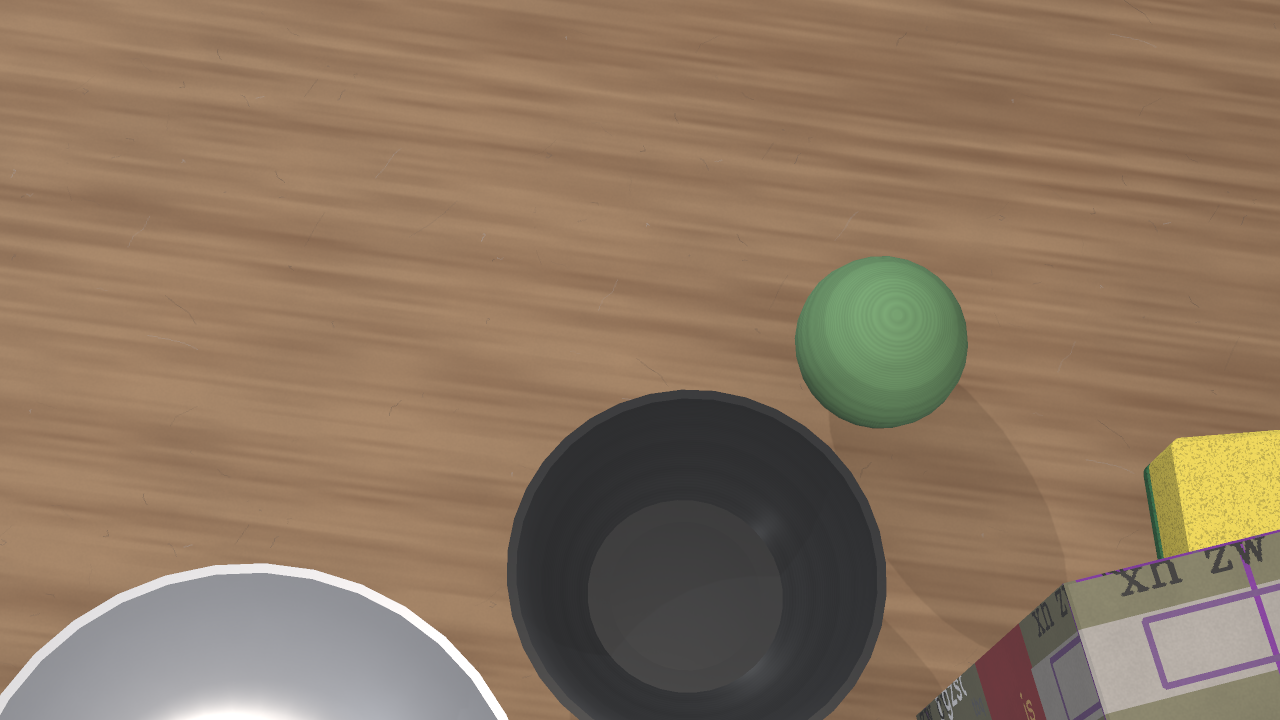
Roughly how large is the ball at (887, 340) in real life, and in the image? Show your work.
Physical size ≈ 5.6 cm
Opposite edges: (798, 362), (965, 321)
Apparent size = √((965 − 798)² + (362 − 321)²) = 172 px
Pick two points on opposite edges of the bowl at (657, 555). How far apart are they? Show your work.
Physical size ≈ 12.0 cm
Opposite edges: (507, 555), (883, 555)
Apparent size = 883 − 507 = 376 px
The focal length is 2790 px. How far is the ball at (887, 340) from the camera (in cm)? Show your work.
Depth = focal length × physical size / apparent size = 2790 × 5.6 / 172 = 90.8 cm
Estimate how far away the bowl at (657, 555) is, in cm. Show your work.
Depth = focal length × physical size / apparent size = 2790 × 12.0 / 376 = 89.0 cm
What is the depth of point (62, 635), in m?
0.85
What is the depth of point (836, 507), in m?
0.90
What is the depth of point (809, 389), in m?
0.92
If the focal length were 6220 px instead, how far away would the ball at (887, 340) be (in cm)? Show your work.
Depth = focal length × physical size / apparent size = 6220 × 5.6 / 172 = 202.5 cm
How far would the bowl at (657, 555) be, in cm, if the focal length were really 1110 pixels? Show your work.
Depth = focal length × physical size / apparent size = 1110 × 12.0 / 376 = 35.4 cm
